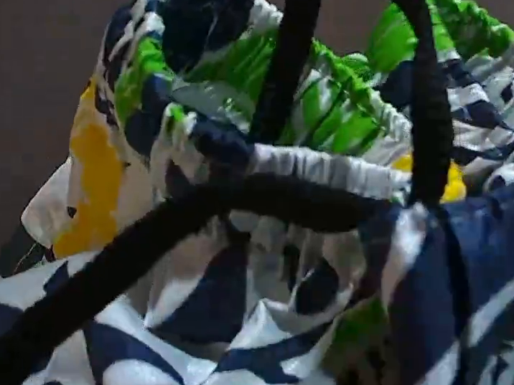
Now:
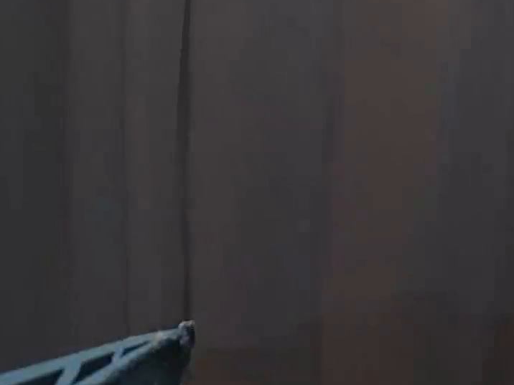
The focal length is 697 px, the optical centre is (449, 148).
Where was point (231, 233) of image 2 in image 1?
out of view
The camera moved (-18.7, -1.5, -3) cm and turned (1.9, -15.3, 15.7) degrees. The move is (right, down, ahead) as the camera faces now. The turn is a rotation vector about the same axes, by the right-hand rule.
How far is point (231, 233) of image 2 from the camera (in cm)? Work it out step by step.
Same point in image 1: out of view, so can't triangulate
Depth: about 88.2 cm
